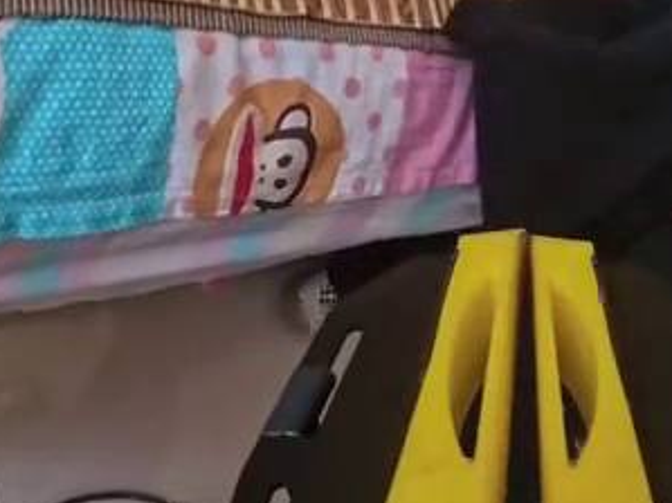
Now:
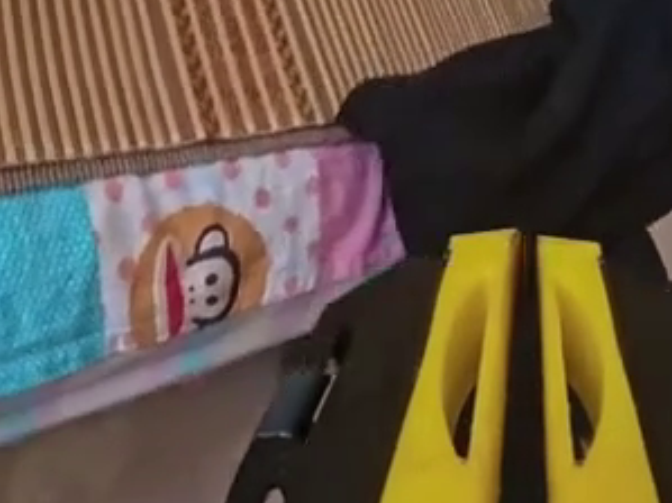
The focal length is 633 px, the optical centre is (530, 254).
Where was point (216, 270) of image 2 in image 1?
[292, 152]
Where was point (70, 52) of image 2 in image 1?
out of view
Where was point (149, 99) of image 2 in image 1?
out of view
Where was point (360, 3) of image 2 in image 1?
out of view
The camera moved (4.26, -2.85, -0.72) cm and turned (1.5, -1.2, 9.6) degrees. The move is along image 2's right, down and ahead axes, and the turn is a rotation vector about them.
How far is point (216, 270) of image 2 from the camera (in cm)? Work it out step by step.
Same point in image 1: (292, 152)
Lens distortion: too large to triangulate
Depth: about 28.4 cm
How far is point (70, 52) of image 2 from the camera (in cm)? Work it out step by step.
Same point in image 1: out of view, so can't triangulate
Depth: about 23.5 cm
